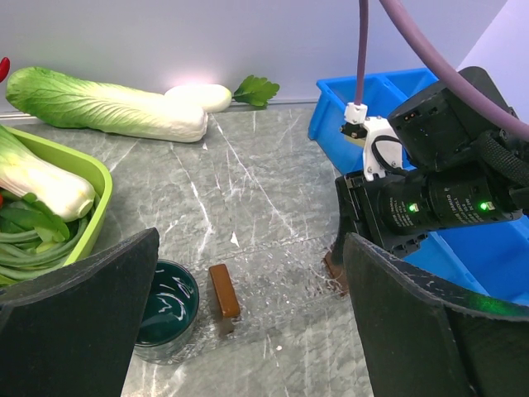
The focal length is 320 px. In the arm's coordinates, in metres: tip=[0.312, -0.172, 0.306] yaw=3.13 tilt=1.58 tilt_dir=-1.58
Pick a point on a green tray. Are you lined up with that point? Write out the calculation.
Green tray: pixel (81, 165)
Spot straight below the gripper: (203, 376)
Offset right in the picture ~ -0.196 m
Offset up in the picture ~ 0.223 m
Picture right, in the arm's axes = (cos(yaw), sin(yaw)) = (cos(3.13), sin(3.13)) = (-1.000, 0.012)
Picture up, in the arm's axes = (-sin(yaw), cos(yaw)) = (-0.012, -1.000)
Move = offset right * picture right + offset up * picture up = -0.196 * (-1.000, 0.012) + 0.223 * (-0.012, -1.000) = (0.193, -0.225) m
Target = tip + move = (0.312, -0.172) + (0.193, -0.225) = (0.505, -0.397) m
Distance to move = sqrt(0.193**2 + (-0.225)**2) = 0.296 m
Lined up (within 0.02 m)? 0.296 >= 0.02, so no
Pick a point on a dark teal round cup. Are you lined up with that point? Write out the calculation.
Dark teal round cup: pixel (171, 309)
Spot straight below the gripper: (203, 376)
Offset right in the picture ~ -0.048 m
Offset up in the picture ~ 0.067 m
Picture right, in the arm's axes = (cos(yaw), sin(yaw)) = (cos(3.13), sin(3.13)) = (-1.000, 0.012)
Picture up, in the arm's axes = (-sin(yaw), cos(yaw)) = (-0.012, -1.000)
Move = offset right * picture right + offset up * picture up = -0.048 * (-1.000, 0.012) + 0.067 * (-0.012, -1.000) = (0.047, -0.068) m
Target = tip + move = (0.312, -0.172) + (0.047, -0.068) = (0.359, -0.240) m
Distance to move = sqrt(0.047**2 + (-0.068)**2) = 0.083 m
Lined up (within 0.02 m)? 0.083 >= 0.02, so no
